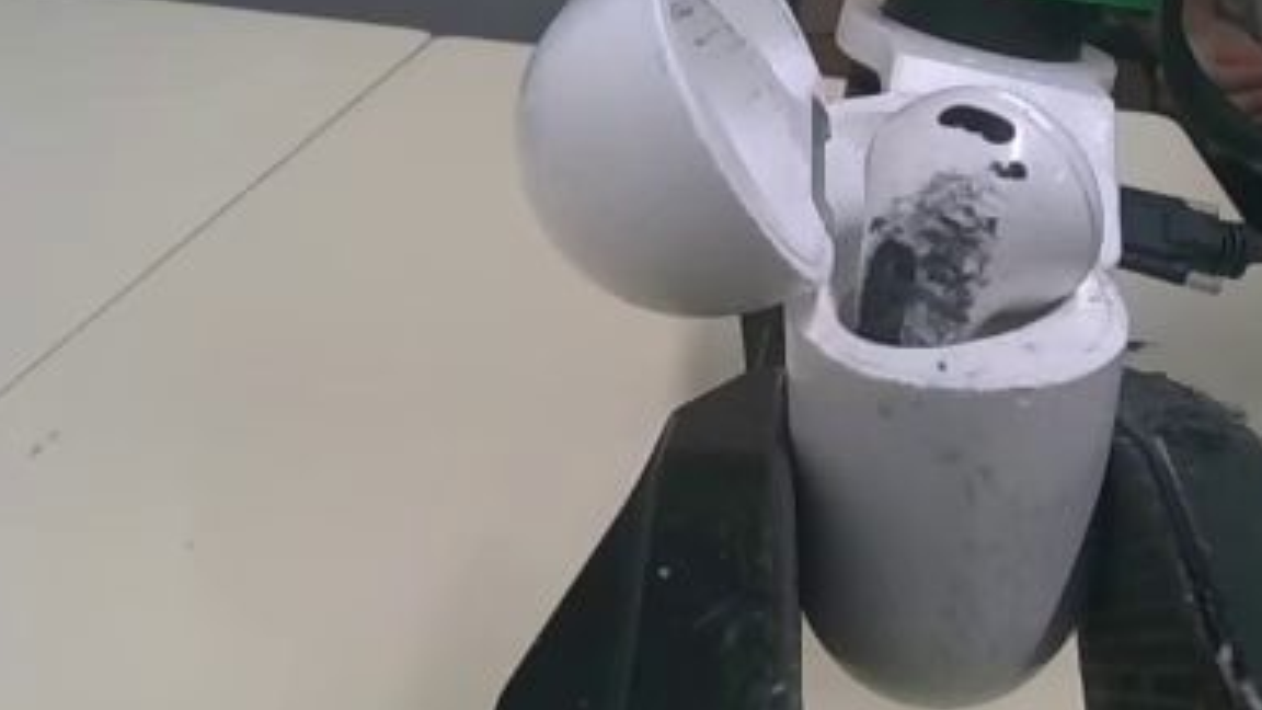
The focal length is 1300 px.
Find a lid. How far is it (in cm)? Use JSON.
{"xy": [668, 100], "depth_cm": 7.0}
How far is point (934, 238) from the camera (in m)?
0.074
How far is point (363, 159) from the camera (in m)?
0.482
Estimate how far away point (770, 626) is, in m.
0.064
